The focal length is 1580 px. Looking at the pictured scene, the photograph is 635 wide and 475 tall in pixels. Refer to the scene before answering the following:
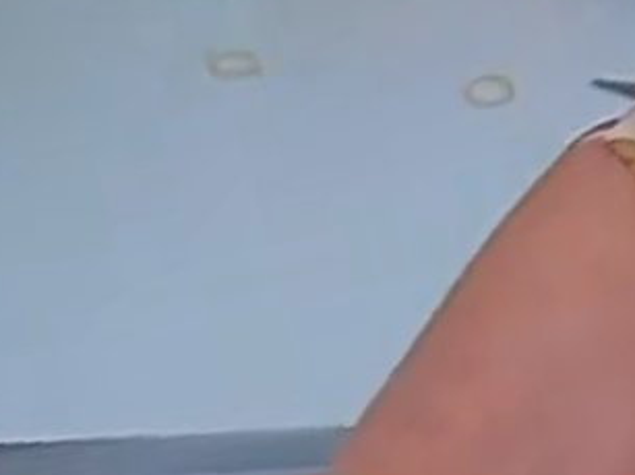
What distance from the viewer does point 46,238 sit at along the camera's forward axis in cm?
129.1

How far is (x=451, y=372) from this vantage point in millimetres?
322

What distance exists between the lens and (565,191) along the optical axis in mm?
375

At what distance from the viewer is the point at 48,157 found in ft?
4.02

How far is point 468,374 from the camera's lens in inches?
12.65

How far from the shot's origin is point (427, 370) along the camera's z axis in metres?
0.32
